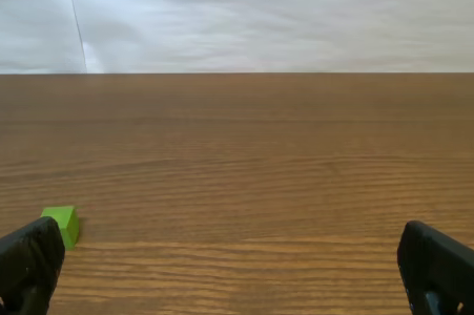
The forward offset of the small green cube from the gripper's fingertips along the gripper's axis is 6 in.
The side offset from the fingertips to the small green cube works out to 6 in to the left.
